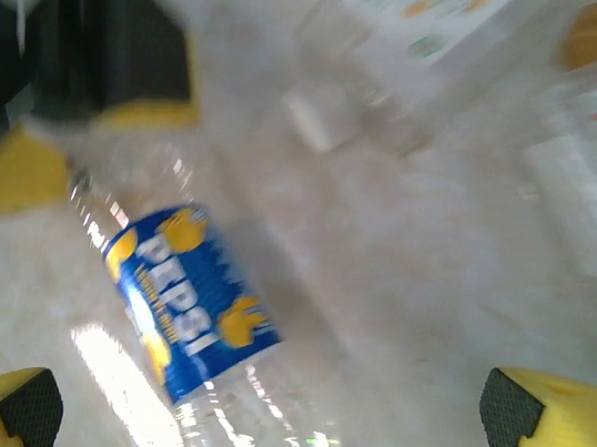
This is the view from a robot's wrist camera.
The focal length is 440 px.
**Forward distance along the gripper's pointing direction, fingertips to the blue-labelled bottle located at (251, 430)?
1) 16.6cm
2) 32.8cm
3) 8.4cm**
3) 8.4cm

**How far is the blue-labelled bottle laterally from where the fingertips are?**
1.0cm to the left.

**Estimate the vertical offset, in the end effector's frame, from the end-effector axis to the blue-labelled bottle.
1) 11.6cm up
2) 11.6cm down**
2) 11.6cm down

